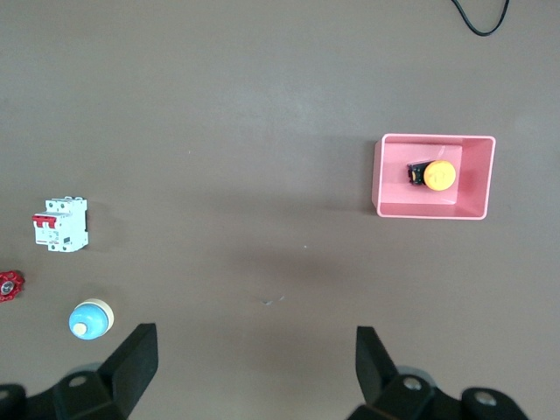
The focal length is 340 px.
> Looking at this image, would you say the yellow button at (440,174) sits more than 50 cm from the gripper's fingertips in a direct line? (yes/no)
no
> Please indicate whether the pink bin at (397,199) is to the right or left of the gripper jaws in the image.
right
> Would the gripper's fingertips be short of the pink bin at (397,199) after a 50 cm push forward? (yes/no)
no
